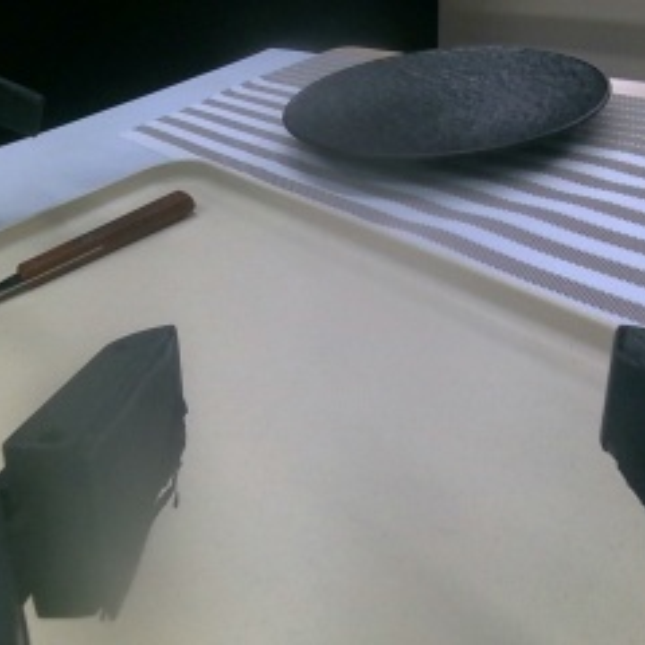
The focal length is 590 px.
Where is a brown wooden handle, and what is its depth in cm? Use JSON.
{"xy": [173, 208], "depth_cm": 32.3}
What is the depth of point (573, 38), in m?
1.361
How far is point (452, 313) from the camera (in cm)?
23.1
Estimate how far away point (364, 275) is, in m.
0.260
